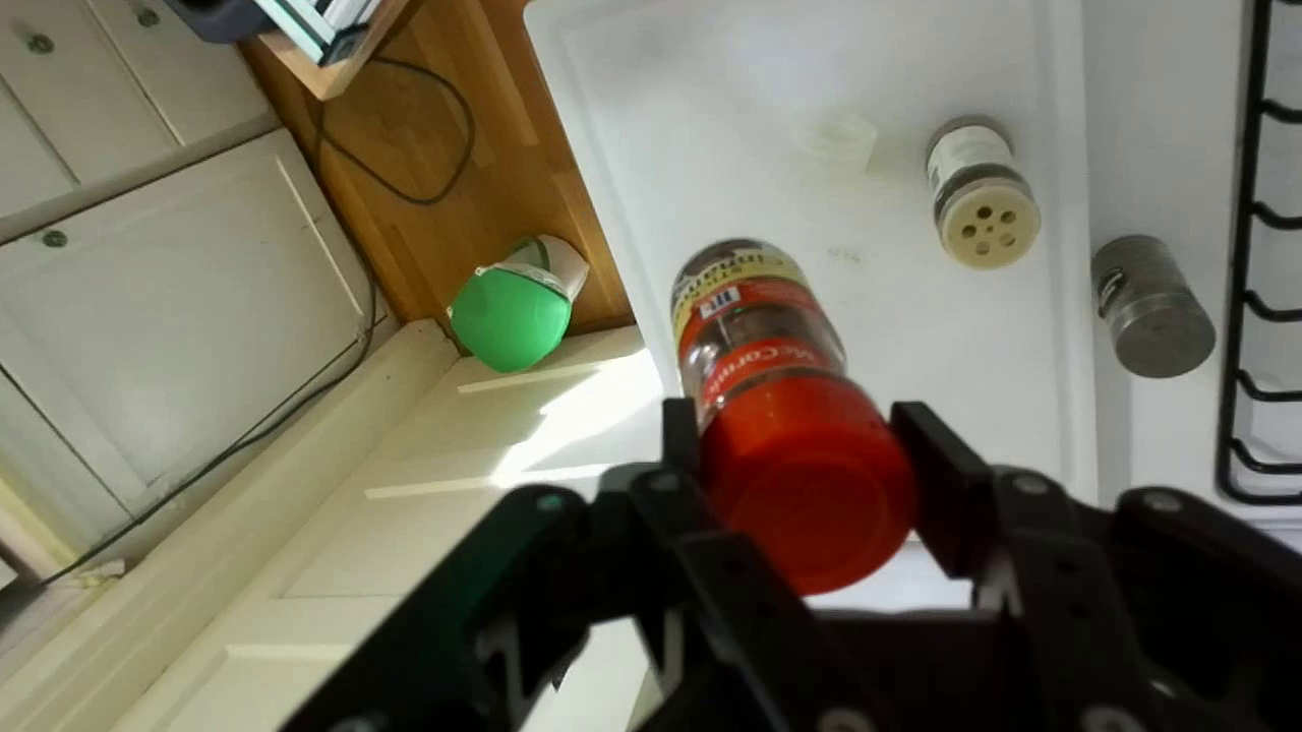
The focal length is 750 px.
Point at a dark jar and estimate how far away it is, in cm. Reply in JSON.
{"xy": [1161, 314], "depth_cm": 37.7}
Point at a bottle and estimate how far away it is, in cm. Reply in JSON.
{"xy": [758, 347], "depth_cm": 16.6}
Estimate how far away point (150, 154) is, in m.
1.444
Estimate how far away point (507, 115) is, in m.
1.544
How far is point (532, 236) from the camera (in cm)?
158.7
